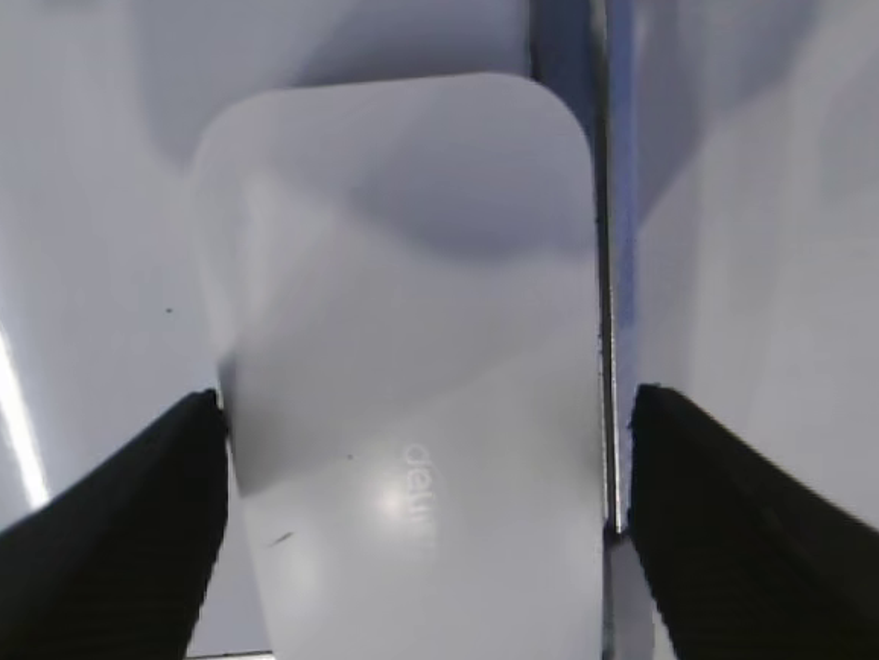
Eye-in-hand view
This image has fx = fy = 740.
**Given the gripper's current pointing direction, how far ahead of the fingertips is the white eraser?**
For the fingertips to be even with the white eraser, the arm must advance 0.7 centimetres.

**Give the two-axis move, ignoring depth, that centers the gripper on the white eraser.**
The horizontal and vertical correction to target the white eraser is 0.3 centimetres to the left and 1.1 centimetres up.

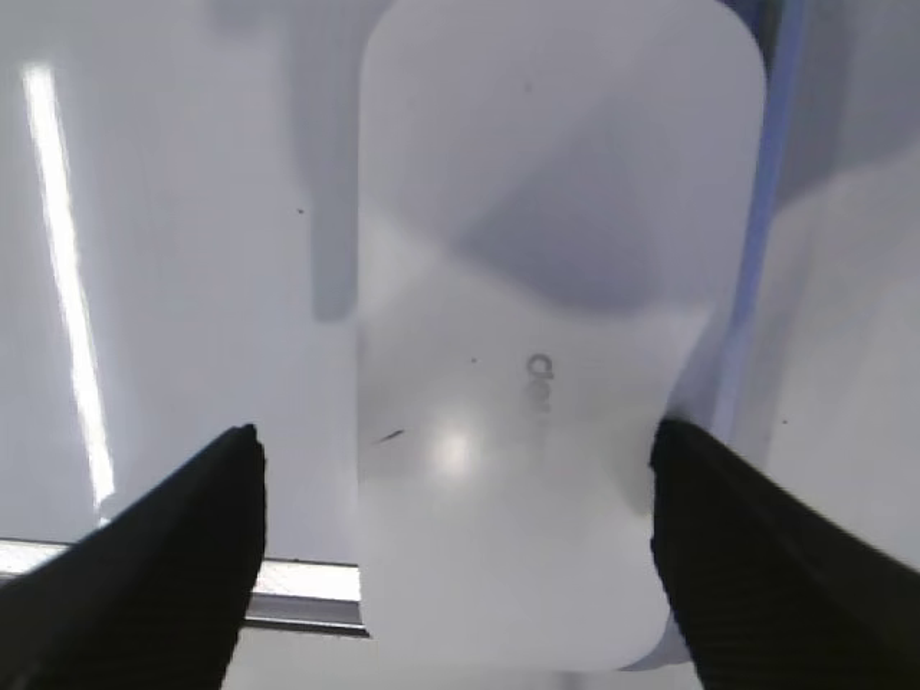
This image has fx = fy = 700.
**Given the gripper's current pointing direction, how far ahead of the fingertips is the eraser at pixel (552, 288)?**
For the fingertips to be even with the eraser at pixel (552, 288), the arm must advance 0.8 centimetres.

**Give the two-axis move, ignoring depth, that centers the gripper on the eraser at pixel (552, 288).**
The horizontal and vertical correction to target the eraser at pixel (552, 288) is 1.6 centimetres to the right and 3.0 centimetres up.

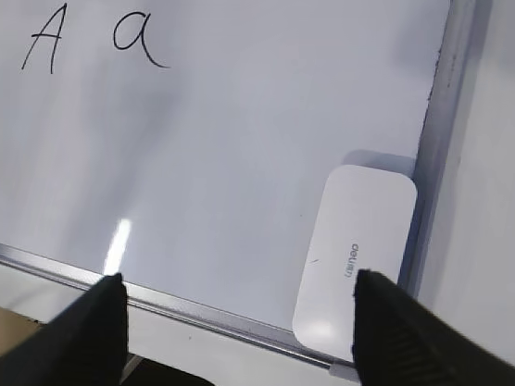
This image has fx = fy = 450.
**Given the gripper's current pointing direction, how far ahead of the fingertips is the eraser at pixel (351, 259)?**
For the fingertips to be even with the eraser at pixel (351, 259), the arm must advance 16.7 centimetres.

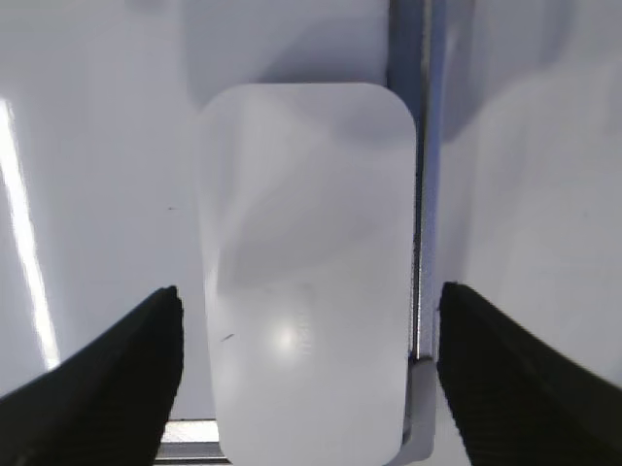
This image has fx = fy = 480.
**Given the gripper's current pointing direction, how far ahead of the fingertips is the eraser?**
For the fingertips to be even with the eraser, the arm must advance 2.6 centimetres.

